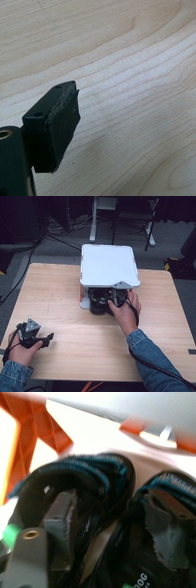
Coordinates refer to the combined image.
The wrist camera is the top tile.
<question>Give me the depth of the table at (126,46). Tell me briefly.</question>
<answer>The estimated depth of the table at (126,46) from the camera is 15cm.</answer>
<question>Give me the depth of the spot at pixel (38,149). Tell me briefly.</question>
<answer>The estimated depth of the spot at pixel (38,149) from the camera is 8cm.</answer>
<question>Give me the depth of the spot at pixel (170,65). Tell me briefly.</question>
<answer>The estimated depth of the spot at pixel (170,65) from the camera is 14cm.</answer>
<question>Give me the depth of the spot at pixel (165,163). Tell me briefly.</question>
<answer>The estimated depth of the spot at pixel (165,163) from the camera is 11cm.</answer>
